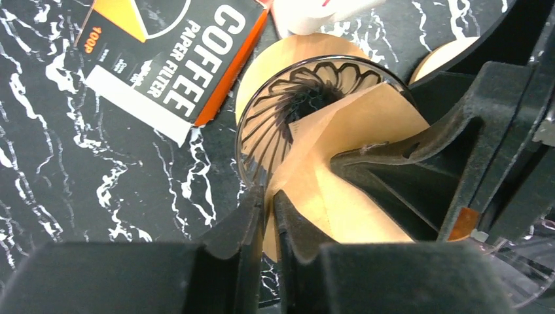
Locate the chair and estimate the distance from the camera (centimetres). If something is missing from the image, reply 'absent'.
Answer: absent
